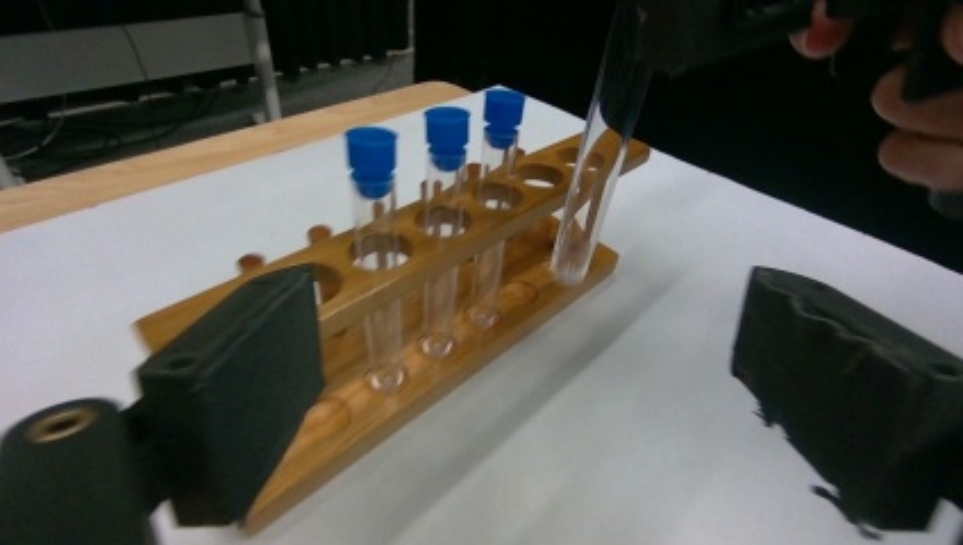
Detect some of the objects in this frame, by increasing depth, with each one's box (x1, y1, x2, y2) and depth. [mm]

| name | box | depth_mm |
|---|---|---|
| blue stopper | [345, 127, 397, 200] | 152 |
| blue stopper | [425, 107, 470, 170] | 170 |
| blue stopper | [484, 89, 525, 150] | 189 |
| wooden test tube rack | [136, 136, 618, 534] | 201 |

